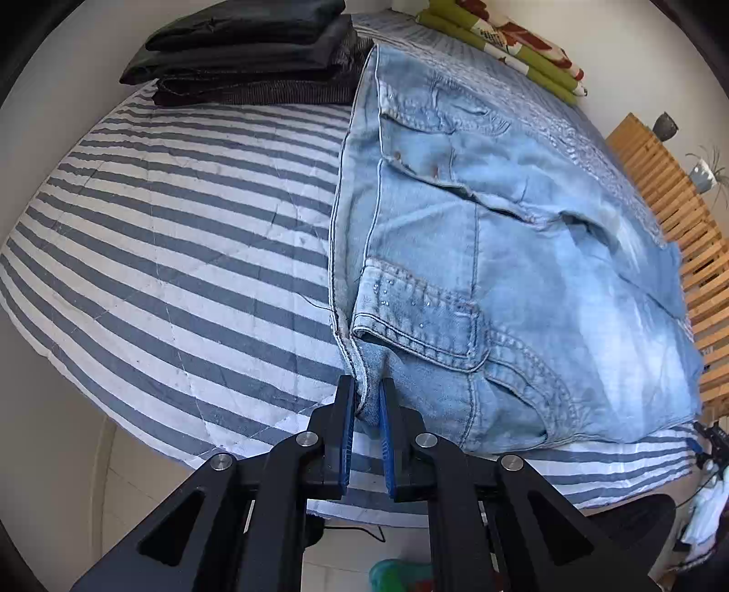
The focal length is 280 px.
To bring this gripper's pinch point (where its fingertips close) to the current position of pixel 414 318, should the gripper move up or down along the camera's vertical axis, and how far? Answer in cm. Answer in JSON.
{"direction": "up", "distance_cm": 3.1}

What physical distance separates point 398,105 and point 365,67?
0.07 m

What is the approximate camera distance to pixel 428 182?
7.71 inches

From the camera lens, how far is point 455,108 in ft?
0.85

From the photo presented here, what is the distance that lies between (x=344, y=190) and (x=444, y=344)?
0.12 metres

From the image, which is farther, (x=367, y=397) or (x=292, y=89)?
(x=292, y=89)

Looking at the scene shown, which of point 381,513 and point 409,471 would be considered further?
point 381,513

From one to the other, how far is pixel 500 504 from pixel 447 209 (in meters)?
0.18

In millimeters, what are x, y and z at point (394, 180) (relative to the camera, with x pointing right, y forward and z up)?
(20, 192, 96)

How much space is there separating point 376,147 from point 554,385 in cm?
22.4

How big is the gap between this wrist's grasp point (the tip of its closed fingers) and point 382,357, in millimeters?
15

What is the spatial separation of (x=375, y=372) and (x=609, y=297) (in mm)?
242

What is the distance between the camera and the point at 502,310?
17.1 cm

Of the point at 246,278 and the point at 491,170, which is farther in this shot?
the point at 491,170

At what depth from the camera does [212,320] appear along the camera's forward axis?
0.14 metres

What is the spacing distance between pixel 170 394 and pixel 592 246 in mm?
379

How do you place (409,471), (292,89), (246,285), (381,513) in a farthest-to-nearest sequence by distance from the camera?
(292,89)
(246,285)
(381,513)
(409,471)

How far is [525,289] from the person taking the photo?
7.12 inches

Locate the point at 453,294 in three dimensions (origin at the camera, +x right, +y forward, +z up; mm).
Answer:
(53, 168, 10)

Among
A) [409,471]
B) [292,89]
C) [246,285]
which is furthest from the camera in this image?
[292,89]

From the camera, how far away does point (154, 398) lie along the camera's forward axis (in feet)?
0.37

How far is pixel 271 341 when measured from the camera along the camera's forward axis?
0.468ft

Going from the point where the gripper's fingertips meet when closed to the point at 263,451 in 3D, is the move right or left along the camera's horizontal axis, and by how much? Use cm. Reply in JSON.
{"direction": "left", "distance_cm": 5.1}

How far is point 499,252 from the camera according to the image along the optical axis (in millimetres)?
183

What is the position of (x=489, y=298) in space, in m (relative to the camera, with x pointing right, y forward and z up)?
(0.080, 0.172, 0.008)

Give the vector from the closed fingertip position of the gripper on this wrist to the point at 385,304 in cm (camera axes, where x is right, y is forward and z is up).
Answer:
(1.0, 1.5, 3.8)

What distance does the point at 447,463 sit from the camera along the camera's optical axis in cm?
6.2
